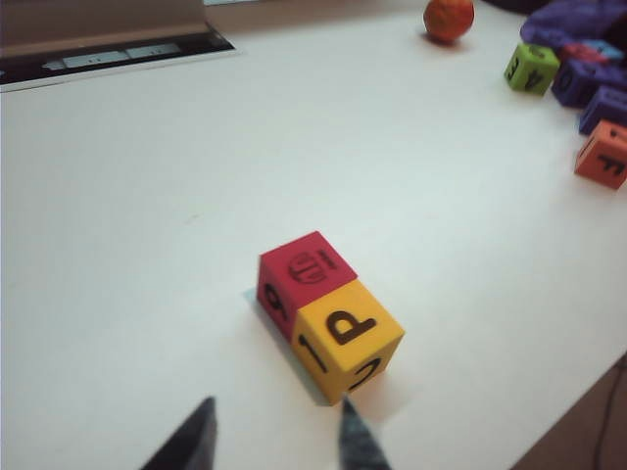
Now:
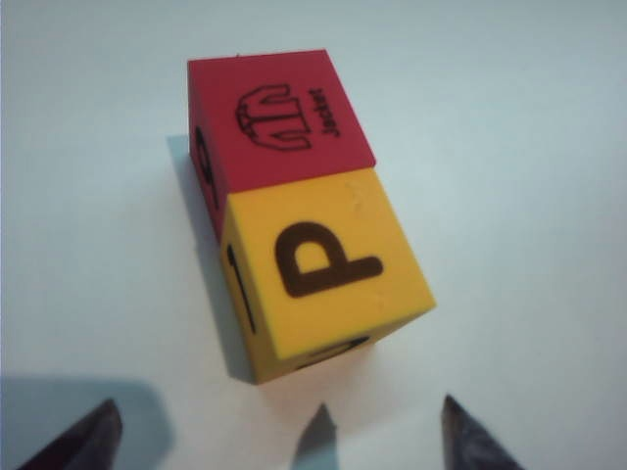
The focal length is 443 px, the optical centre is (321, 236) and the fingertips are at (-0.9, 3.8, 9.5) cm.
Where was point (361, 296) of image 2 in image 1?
[370, 336]
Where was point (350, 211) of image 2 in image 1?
[353, 301]
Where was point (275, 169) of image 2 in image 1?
[315, 292]
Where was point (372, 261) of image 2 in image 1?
[370, 320]
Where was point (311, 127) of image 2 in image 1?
[323, 268]
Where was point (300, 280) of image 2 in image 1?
[342, 337]
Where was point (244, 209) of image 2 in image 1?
[307, 312]
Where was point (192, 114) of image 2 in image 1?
[262, 278]
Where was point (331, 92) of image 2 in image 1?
[327, 249]
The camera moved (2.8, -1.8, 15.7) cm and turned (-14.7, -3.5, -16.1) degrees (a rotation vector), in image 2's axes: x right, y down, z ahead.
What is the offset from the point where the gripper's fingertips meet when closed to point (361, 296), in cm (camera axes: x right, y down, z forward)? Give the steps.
In image 1: (370, 336)
Lens distortion: small
Corrected for the turn = (370, 336) rotated by (14.7, 3.5, 16.1) degrees = (382, 236)
Disparity in y = 236 - 296 = -60 px
Pixels from centre = 236 - 236 = 0 px
Depth = (focal length · move down - pixels from centre · move ahead) / disparity = (443 · (-1.8) - 0 · 15.7) / (-60) = (-797.4 - 0) / (-60) = -797.4 / (-60) = 13.3 cm
Right of the camera = (x - centre x) · depth / focal length = (361 - 321) · 13.3 / 443 = 1.2 cm
Down from the camera = (y - centre y) · depth / focal length = (296 - 236) · 13.3 / 443 = 1.8 cm
Offset = (right, down, depth) - fingertips = (1.2, 1.8, 13.3) - (-0.9, 3.8, 9.5) = (2.1, -2.0, 3.8) cm
Between the fingers? no
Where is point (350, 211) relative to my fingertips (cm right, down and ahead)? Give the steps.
In image 1: (353, 301)
Lens distortion: small
Corrected for the turn = (353, 301) rotated by (14.7, 3.5, 16.1) degrees = (376, 198)
Disparity in x = 376 - 350 = 26 px
Pixels from centre = 376 - 321 = 55 px
Depth = (focal length · move right - pixels from centre · move ahead) / disparity = (443 · 2.8 - 55 · 15.7) / 26 = (1240.4 - 863.5) / 26 = 376.9 / 26 = 14.5 cm
Right of the camera = (x - centre x) · depth / focal length = (350 - 321) · 14.5 / 443 = 0.9 cm
Down from the camera = (y - centre y) · depth / focal length = (211 - 236) · 14.5 / 443 = -0.8 cm
Offset = (right, down, depth) - fingertips = (0.9, -0.8, 14.5) - (-0.9, 3.8, 9.5) = (1.8, -4.6, 5.0) cm
Between the fingers? no
